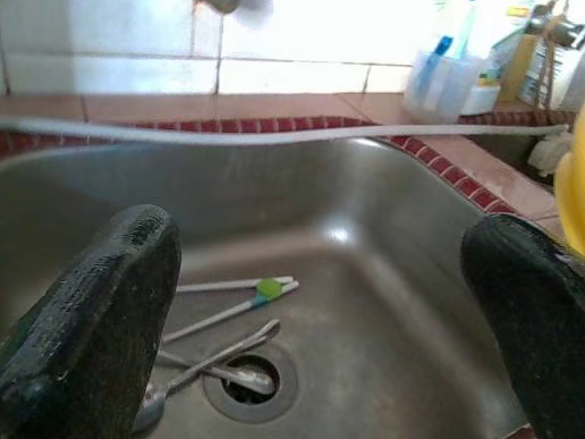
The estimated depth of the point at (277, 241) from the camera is 51 centimeters.
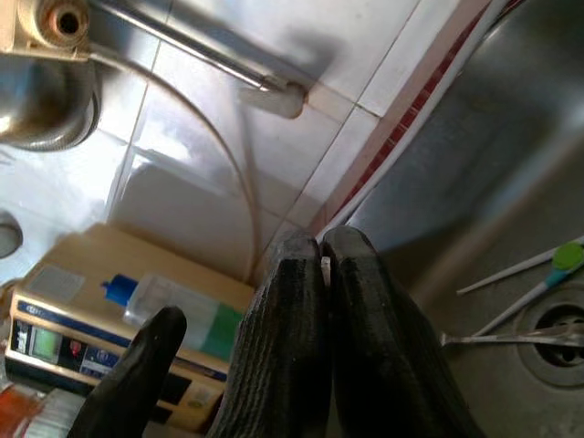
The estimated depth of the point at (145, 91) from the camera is 46 centimeters.
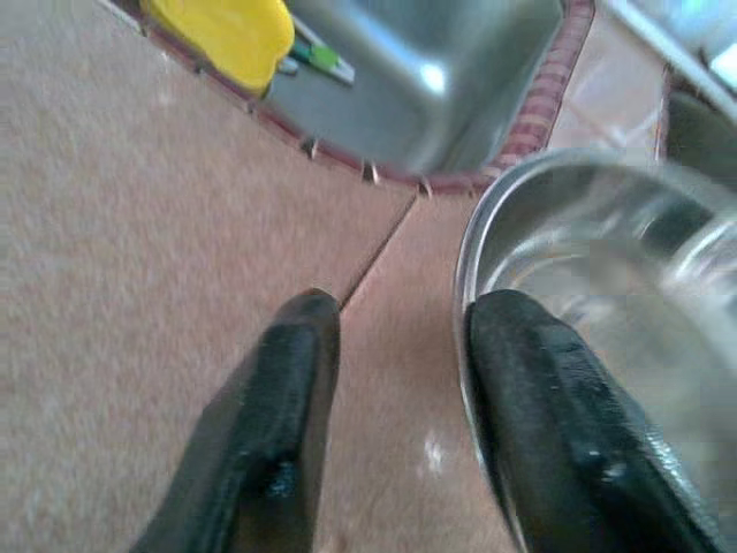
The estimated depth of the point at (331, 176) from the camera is 14 centimeters.
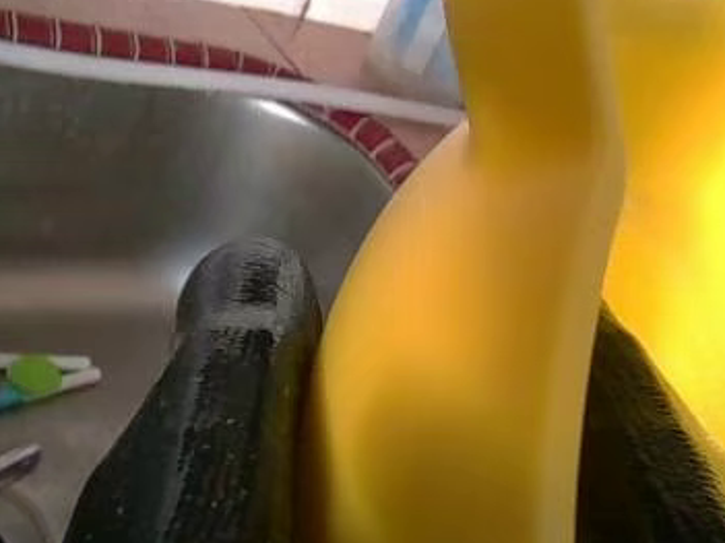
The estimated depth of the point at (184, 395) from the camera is 7 centimeters.
